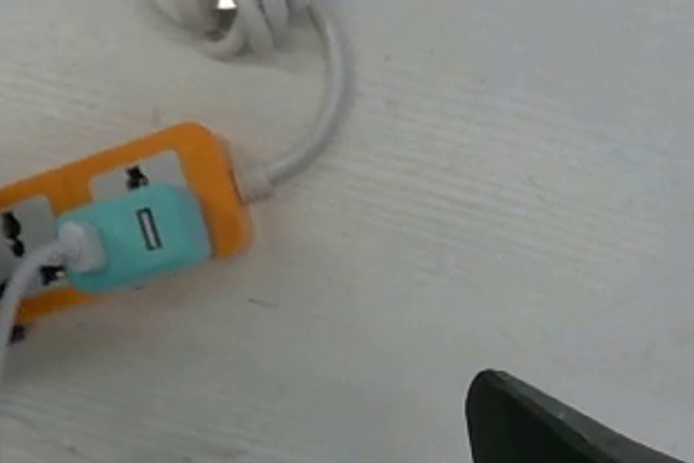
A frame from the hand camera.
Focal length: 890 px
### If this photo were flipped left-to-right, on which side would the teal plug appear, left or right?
right

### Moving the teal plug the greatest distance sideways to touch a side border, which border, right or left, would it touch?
right

